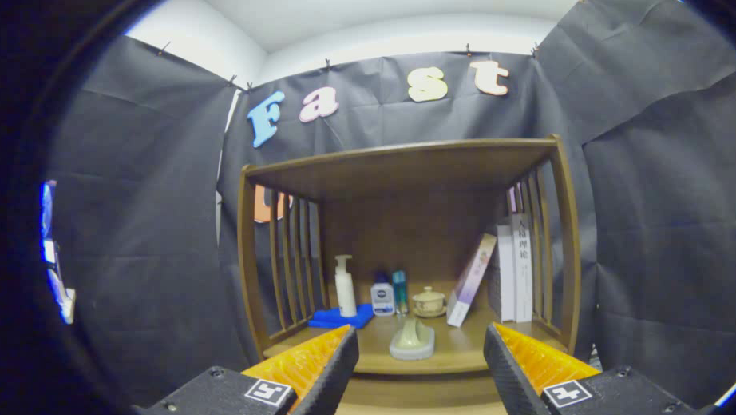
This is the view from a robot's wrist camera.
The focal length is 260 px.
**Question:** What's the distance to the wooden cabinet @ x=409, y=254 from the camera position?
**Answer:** It's roughly 67.2 cm from the lens.

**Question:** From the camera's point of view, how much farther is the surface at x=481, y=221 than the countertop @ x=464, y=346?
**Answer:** Close to 26.5 cm.

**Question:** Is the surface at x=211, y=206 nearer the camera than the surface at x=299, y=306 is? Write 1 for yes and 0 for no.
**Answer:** 0

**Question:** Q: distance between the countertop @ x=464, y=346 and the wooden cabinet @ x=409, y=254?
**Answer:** It comes to 33.7 cm.

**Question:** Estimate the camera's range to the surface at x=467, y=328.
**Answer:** Somewhere near 45.8 cm.

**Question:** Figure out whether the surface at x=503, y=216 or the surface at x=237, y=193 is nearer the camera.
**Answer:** Should be the surface at x=503, y=216.

